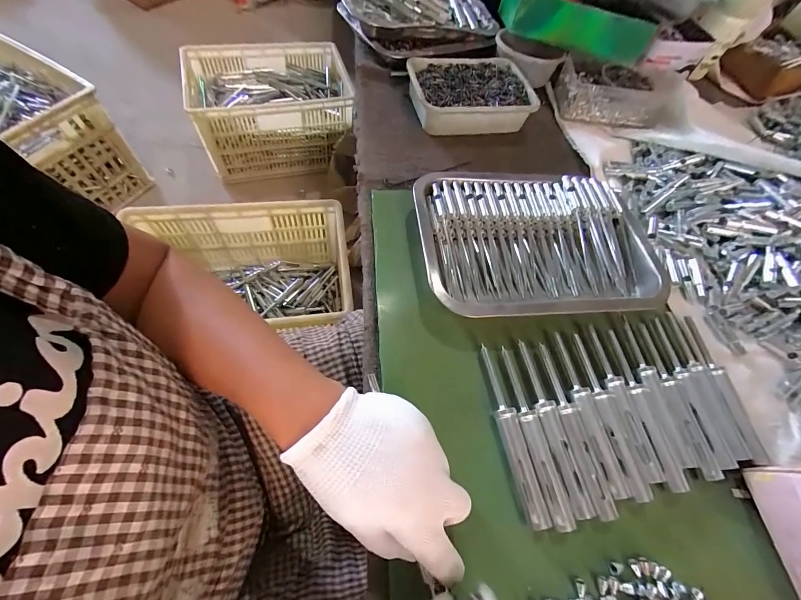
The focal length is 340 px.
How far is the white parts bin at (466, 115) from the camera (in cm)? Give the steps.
Edges: (409, 96), (537, 96)
True span ≈ 19.2 cm
Apparent span = 537 - 409 = 128 px
Distance from the camera = focal length * true span / apparent span = 340 * 19.2 / 128 = 51.0 cm
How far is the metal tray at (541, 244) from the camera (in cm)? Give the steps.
Edges: (422, 249), (653, 249)
True span ≈ 25.8 cm
Apparent span = 653 - 422 = 231 px
Distance from the camera = focal length * true span / apparent span = 340 * 25.8 / 231 = 38.0 cm
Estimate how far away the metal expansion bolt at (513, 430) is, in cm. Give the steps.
Edges: (481, 346), (541, 530)
True span ≈ 16.7 cm
Apparent span = sqrt((541 - 481)^2 + (530 - 346)^2) = 194 px
Distance from the camera = focal length * true span / apparent span = 340 * 16.7 / 194 = 29.3 cm
